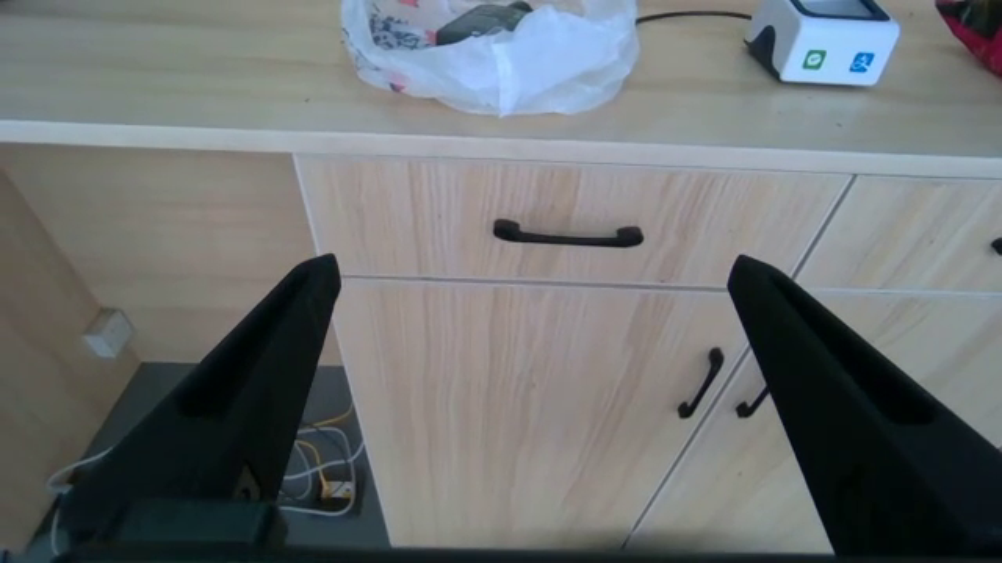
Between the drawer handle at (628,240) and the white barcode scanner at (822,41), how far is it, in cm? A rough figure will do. 26 centimetres
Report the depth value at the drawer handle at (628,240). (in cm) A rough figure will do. The depth is 45 centimetres.
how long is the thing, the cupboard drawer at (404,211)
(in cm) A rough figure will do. It measures roughly 44 centimetres.
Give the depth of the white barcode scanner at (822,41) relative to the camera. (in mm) Roughly 479 millimetres from the viewpoint.
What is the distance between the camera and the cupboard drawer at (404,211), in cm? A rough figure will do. 44 centimetres, roughly.
